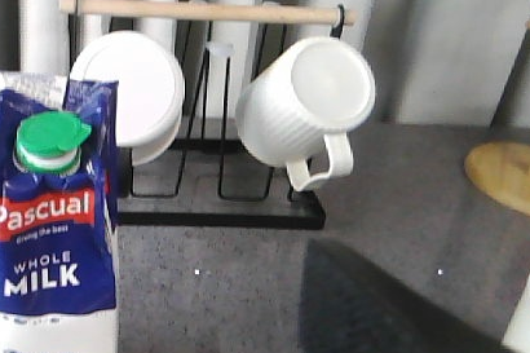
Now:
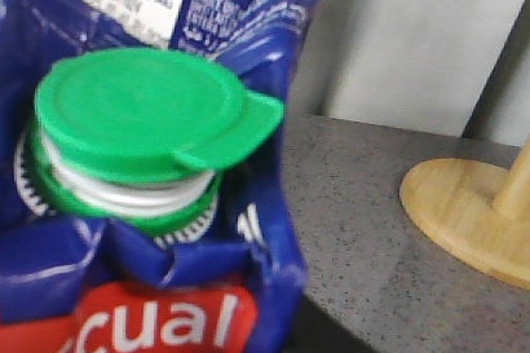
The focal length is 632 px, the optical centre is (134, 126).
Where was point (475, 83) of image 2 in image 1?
[497, 88]
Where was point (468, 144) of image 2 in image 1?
[496, 130]
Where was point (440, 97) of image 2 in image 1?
[473, 100]
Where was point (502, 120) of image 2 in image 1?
[516, 111]
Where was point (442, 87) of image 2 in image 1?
[474, 93]
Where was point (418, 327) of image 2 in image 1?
[506, 252]
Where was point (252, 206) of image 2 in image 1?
moved
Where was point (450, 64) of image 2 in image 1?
[479, 77]
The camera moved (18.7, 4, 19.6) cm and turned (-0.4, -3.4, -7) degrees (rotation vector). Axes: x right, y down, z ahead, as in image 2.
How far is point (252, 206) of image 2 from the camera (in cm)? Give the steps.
Match in image 1: it moved, so can't triangulate
Estimated depth ≈ 8.2 cm
